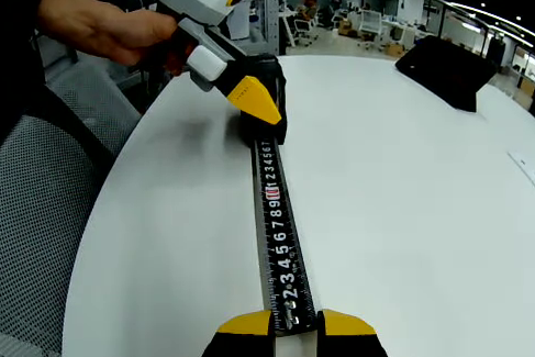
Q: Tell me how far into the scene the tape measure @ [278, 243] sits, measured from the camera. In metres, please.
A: 0.14 metres from the camera.
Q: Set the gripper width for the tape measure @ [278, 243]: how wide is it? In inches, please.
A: Close to 1 inch.
